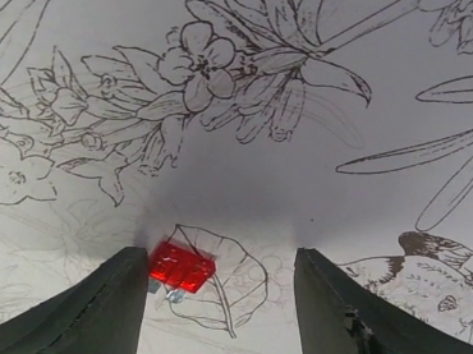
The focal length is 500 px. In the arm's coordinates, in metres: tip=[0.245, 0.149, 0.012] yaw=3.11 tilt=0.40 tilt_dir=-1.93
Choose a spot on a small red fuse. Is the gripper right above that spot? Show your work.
Small red fuse: pixel (182, 269)
Spot straight below the gripper: (206, 247)
Gap right in the image: about -0.008 m
Gap up in the image: about -0.005 m
Image right, in the arm's axes = (cos(yaw), sin(yaw)) = (cos(3.11), sin(3.11)) = (-1.000, 0.032)
Image up, in the arm's axes = (-sin(yaw), cos(yaw)) = (-0.032, -1.000)
Move = gap right * image right + gap up * image up = -0.008 * (-1.000, 0.032) + (-0.005) * (-0.032, -1.000) = (0.008, 0.005) m
New position = tip + move = (0.245, 0.149) + (0.008, 0.005) = (0.253, 0.154) m
Distance to move = sqrt(0.008^2 + 0.005^2) = 0.009 m
Lined up (within 0.02 m)? 0.009 < 0.02, so yes
